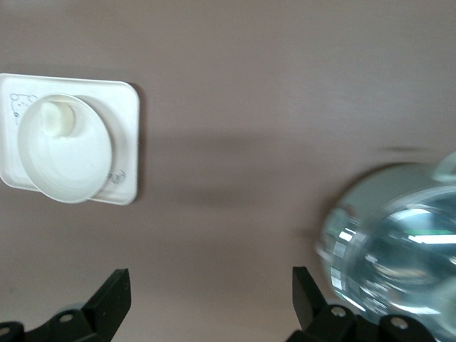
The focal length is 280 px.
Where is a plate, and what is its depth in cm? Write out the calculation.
Location: (67, 167)
Opposite edges: (42, 98), (87, 198)
Size in pixels = sqrt((87 - 42)^2 + (198 - 98)^2) = 110 px
True size ≈ 20.6 cm
Depth = focal length * true size / size in pixels = 280 * 20.6 / 110 = 52.4 cm
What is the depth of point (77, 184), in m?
0.531
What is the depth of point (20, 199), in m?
0.572
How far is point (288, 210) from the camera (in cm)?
46.2
